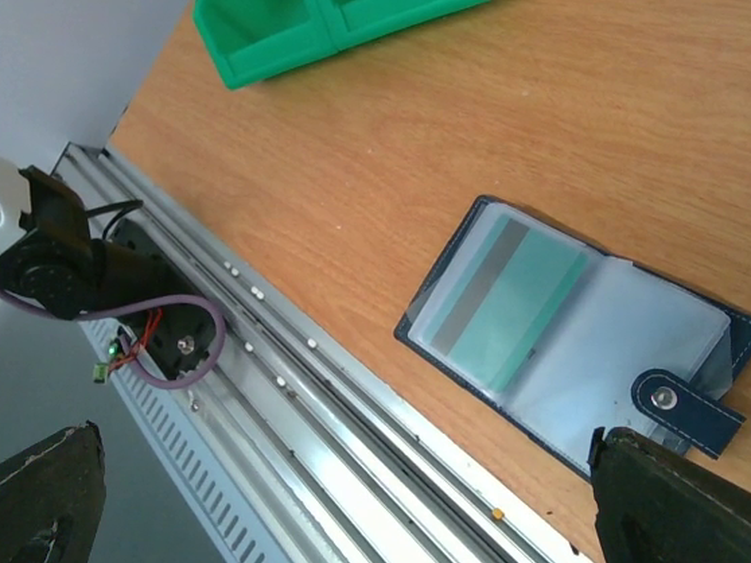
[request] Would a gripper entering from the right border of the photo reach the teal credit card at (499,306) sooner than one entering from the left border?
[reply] yes
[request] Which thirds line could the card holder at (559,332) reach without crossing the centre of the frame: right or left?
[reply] right
